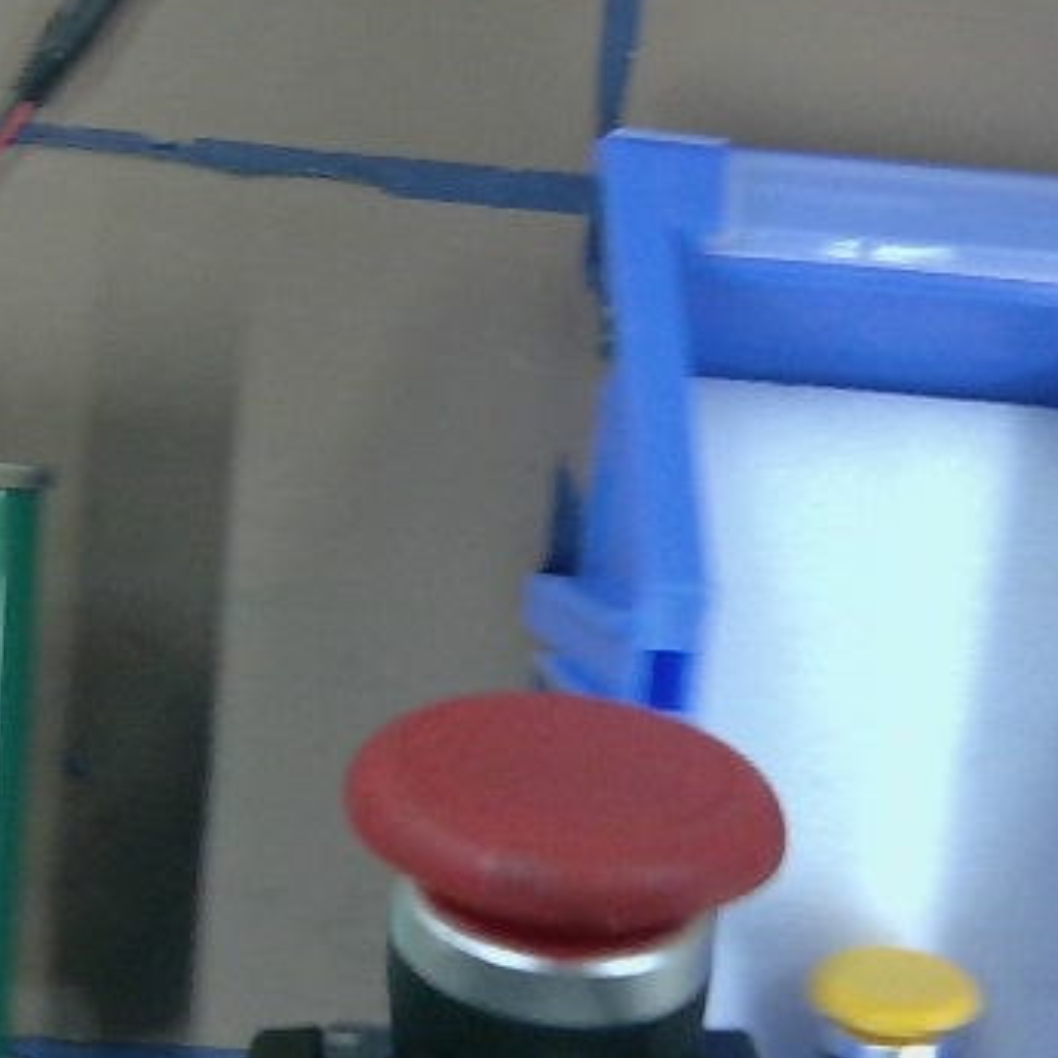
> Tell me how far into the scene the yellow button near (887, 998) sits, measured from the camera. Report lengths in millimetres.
332 mm
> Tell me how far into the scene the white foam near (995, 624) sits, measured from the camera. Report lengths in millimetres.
352 mm
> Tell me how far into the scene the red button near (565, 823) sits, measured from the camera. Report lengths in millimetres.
126 mm
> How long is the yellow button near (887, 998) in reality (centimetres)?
3.9 cm
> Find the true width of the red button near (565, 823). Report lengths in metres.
0.039 m
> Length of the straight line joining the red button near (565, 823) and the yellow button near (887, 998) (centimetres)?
24.1 cm
